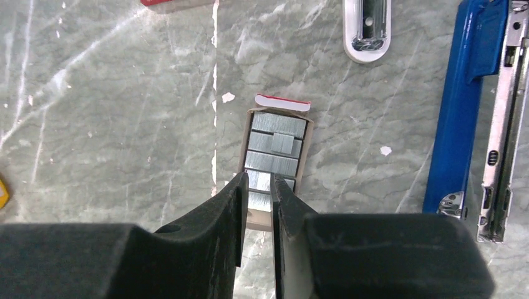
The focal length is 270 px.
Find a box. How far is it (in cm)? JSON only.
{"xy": [280, 127], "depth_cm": 17.7}
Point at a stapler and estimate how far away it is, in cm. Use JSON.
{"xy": [469, 192], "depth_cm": 15.9}
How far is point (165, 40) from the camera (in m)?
0.181
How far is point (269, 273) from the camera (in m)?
0.203
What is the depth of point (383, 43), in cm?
16.4
